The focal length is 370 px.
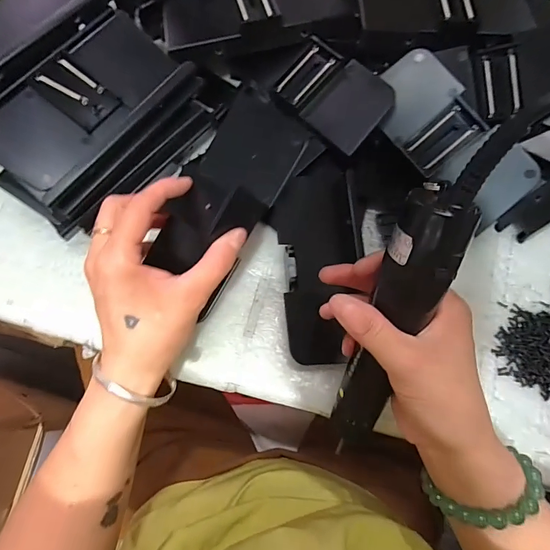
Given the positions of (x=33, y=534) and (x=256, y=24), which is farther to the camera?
(x=256, y=24)

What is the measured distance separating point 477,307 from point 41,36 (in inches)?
17.18

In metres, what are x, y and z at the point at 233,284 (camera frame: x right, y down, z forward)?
(-0.038, 0.009, 0.341)

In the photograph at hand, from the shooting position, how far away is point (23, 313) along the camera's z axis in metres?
0.33

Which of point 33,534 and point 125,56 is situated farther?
point 125,56

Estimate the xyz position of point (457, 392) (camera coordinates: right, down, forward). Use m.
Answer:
(0.099, 0.064, 0.203)

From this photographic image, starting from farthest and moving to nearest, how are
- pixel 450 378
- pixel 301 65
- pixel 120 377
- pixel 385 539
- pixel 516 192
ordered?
pixel 301 65 > pixel 516 192 > pixel 385 539 > pixel 120 377 > pixel 450 378

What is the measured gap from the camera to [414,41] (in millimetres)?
321

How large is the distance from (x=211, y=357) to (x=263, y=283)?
0.262 feet

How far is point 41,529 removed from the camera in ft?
0.78

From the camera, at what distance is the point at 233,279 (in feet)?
1.12

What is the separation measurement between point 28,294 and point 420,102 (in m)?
0.39

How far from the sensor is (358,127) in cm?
33.2

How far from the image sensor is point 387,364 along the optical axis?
20.9cm

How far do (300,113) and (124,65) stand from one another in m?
0.16

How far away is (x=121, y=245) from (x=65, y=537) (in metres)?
0.19

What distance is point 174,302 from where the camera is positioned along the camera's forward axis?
0.767ft

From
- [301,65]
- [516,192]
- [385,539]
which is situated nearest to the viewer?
[385,539]

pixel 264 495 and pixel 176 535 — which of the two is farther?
pixel 264 495

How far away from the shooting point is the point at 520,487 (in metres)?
0.22

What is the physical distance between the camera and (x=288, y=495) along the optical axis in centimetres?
33.8

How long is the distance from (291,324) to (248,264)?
75mm

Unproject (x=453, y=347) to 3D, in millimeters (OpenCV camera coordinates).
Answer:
(101, 41, 213)
